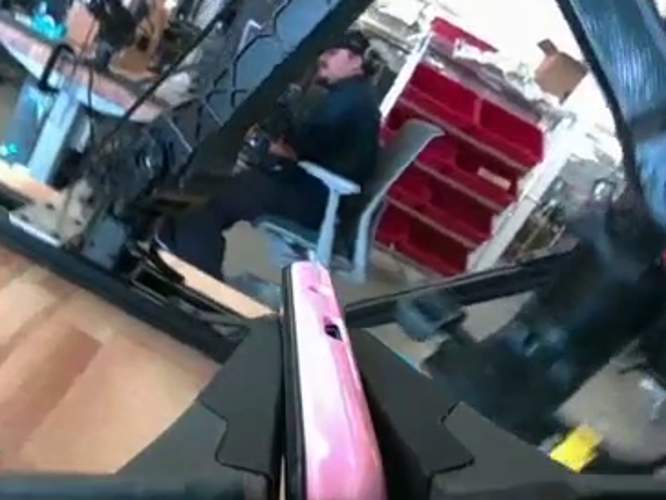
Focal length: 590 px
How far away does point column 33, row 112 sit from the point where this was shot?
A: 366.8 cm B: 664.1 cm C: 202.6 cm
C: 202.6 cm
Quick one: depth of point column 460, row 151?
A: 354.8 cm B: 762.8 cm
A: 354.8 cm
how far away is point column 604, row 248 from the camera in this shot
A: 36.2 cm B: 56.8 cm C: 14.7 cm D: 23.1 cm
A: 36.2 cm
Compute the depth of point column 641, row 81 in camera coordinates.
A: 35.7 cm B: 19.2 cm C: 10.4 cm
A: 35.7 cm
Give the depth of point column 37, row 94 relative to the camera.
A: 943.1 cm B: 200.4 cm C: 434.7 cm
B: 200.4 cm
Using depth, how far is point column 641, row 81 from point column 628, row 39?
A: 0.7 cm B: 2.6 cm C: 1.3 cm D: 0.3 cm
B: 2.6 cm
